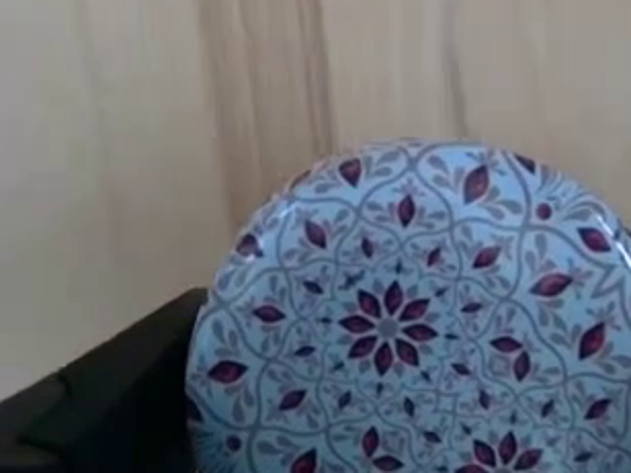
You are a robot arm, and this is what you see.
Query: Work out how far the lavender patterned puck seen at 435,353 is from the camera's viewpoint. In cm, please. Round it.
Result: roughly 8 centimeters
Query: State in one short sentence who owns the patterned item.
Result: The photo doesn't show who owns it, so I can't tell.
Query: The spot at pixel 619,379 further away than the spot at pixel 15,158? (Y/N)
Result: N
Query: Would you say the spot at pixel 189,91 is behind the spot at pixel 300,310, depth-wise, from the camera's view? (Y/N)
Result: Y
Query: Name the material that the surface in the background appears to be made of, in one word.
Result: Wood
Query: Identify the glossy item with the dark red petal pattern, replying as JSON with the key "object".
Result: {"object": "round, shiny disc-like item, possibly a tin or lid"}
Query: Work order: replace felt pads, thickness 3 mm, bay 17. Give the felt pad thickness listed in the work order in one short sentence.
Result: The felt pads are listed as 3 mm thick.
